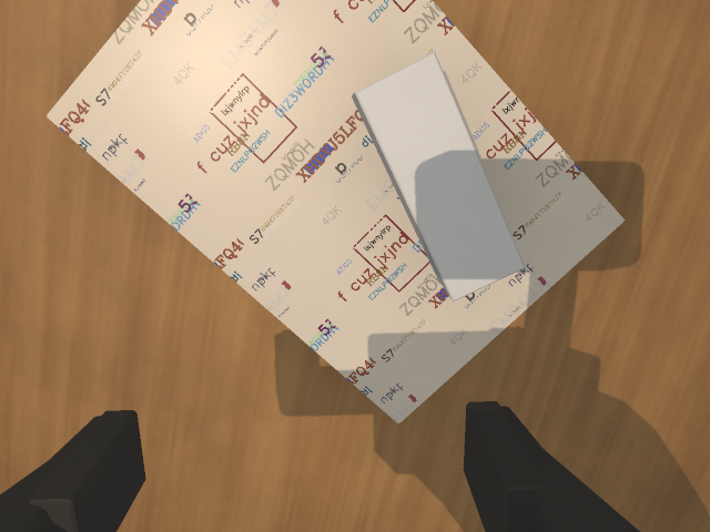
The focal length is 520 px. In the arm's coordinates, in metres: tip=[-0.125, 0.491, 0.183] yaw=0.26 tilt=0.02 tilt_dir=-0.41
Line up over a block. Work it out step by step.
Block: pixel (438, 176)
Where the gripper would land: (318, 292)
Gap right in the picture ≈ 0.044 m
Gap up in the picture ≈ 0.051 m
Picture right, in the arm's axes = (cos(yaw), sin(yaw)) = (cos(0.26), sin(0.26)) = (0.966, 0.257)
Picture up, in the arm's axes = (-sin(yaw), cos(yaw)) = (-0.257, 0.966)
Move = gap right · picture right + gap up · picture up = 0.044 · (0.966, 0.257) + 0.051 · (-0.257, 0.966) = (0.029, 0.061) m
Goal = tip + move = (-0.125, 0.491) + (0.029, 0.061) = (-0.096, 0.552) m
Distance to move = √(0.029² + 0.061²) = 0.068 m
Lined up before the move (within 0.02 m)? 0.068 ≥ 0.02, so no
